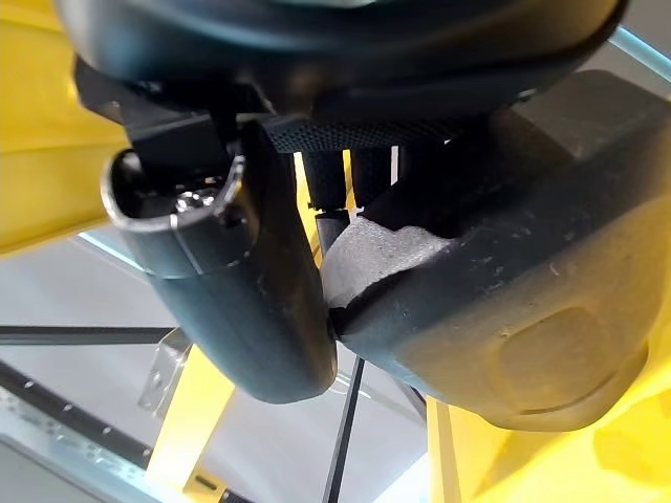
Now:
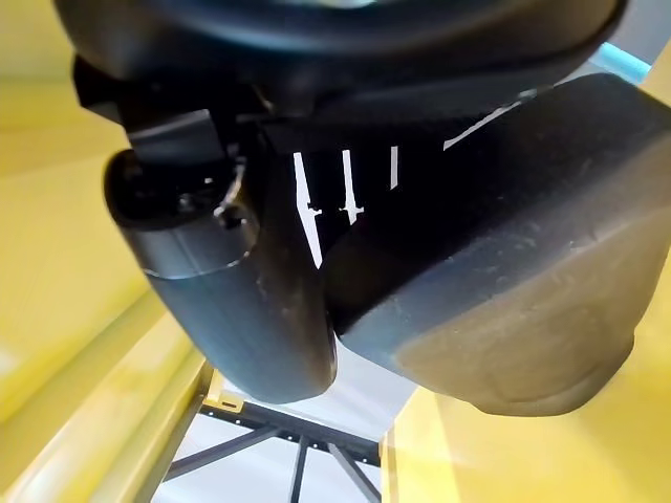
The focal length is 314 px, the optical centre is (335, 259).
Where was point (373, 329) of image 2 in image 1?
moved
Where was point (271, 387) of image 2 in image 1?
on the gripper
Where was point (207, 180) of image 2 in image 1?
on the gripper
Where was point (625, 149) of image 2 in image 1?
moved
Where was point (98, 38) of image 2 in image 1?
on the gripper
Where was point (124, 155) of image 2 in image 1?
on the gripper
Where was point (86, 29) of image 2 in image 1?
on the gripper
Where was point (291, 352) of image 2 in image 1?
on the gripper
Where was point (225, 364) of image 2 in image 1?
on the gripper
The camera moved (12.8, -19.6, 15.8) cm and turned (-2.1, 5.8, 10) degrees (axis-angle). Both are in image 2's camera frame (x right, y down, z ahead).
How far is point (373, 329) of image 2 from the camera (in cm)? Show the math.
In image 1: it moved, so can't triangulate
Depth by eye ≈ 8.8 cm
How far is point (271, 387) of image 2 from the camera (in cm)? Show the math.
In image 1: it moves with the camera, so can't triangulate
Depth by eye ≈ 9.0 cm
